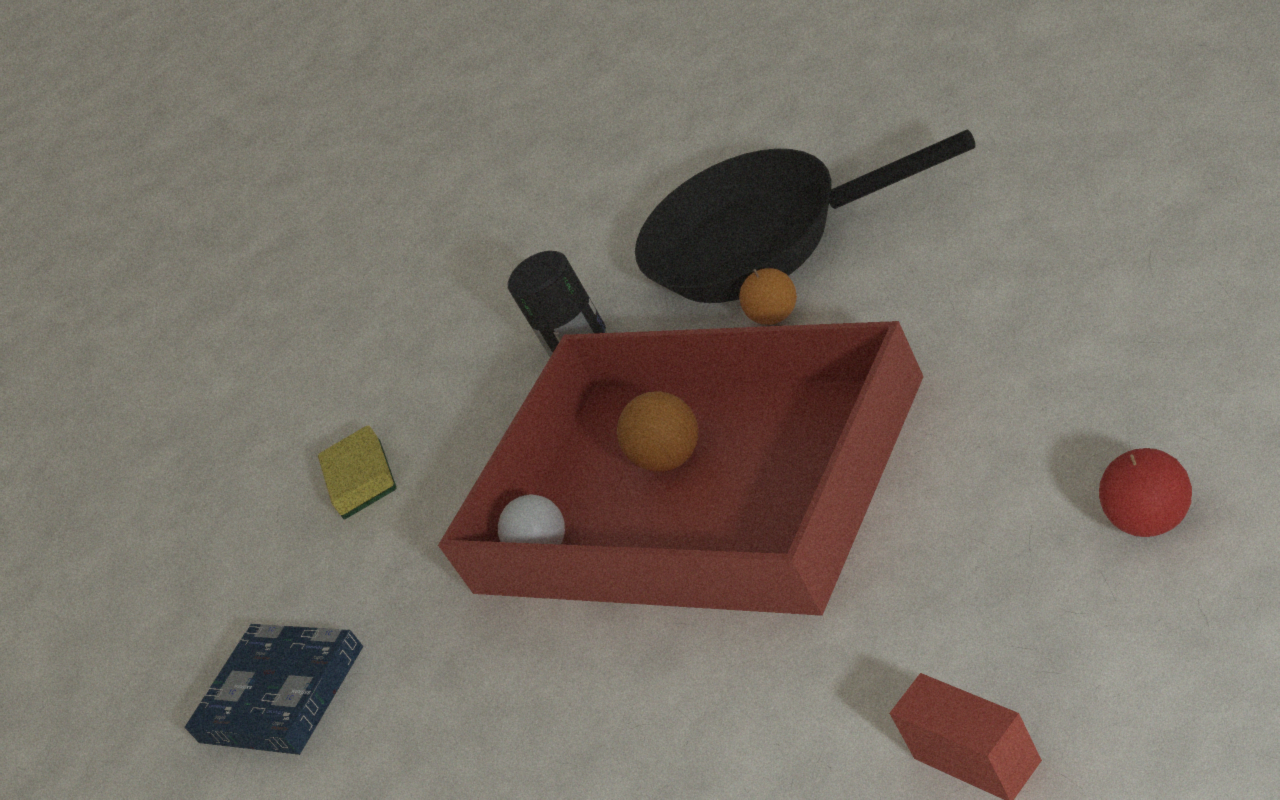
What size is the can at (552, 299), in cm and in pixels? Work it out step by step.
Actual size ≈ 9.7 cm
Edges: (528, 258), (572, 333)
Size in pixels = √((572 - 528)² + (333 - 258)²) = 87 px
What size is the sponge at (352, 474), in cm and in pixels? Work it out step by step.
Actual size ≈ 7.5 cm
Edges: (327, 489), (384, 455)
Size in pixels = √((384 - 327)² + (489 - 455)²) = 66 px
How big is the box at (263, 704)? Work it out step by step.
Actual size ≈ 13.9 cm
Edges: (238, 747), (310, 627)
Size in pixels = √((310 - 238)² + (747 - 627)²) = 140 px
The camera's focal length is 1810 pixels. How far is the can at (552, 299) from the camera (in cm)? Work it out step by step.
Depth = focal length × actual size / size in pixels = 1810 × 9.7 / 87 = 201.8 cm
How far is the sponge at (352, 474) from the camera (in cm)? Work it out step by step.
Depth = focal length × actual size / size in pixels = 1810 × 7.5 / 66 = 205.7 cm
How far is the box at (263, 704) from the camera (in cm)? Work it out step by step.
Depth = focal length × actual size / size in pixels = 1810 × 13.9 / 140 = 179.7 cm
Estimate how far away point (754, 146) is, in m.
2.218
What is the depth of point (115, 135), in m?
3.135
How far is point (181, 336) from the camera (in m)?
2.493
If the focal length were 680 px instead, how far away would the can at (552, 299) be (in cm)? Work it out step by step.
Depth = focal length × actual size / size in pixels = 680 × 9.7 / 87 = 75.8 cm
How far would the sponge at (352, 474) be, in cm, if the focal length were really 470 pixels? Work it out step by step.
Depth = focal length × actual size / size in pixels = 470 × 7.5 / 66 = 53.4 cm
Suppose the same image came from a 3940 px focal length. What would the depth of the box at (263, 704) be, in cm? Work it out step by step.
Depth = focal length × actual size / size in pixels = 3940 × 13.9 / 140 = 391.2 cm
